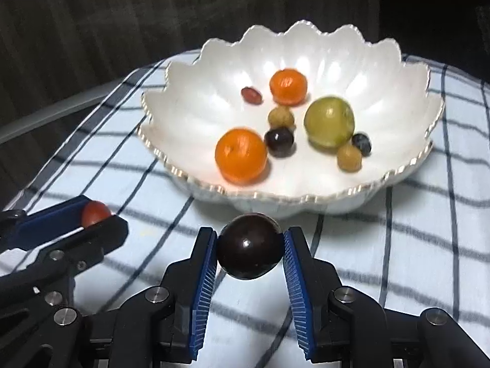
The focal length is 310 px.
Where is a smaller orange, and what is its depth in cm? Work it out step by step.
Pixel: (288, 86)
Edge pixels: (269, 87), (307, 87)
Apparent size = 307 − 269 = 38 px
True size ≈ 4.3 cm
Depth = focal length × true size / apparent size = 310 × 4.3 / 38 = 35.1 cm
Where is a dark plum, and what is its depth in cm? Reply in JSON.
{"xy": [249, 252], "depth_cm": 11.0}
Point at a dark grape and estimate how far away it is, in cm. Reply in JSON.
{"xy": [279, 141], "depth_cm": 28.3}
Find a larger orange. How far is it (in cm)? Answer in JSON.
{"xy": [240, 156], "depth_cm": 25.6}
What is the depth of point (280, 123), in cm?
30.9
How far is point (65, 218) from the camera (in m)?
0.153
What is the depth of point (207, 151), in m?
0.308
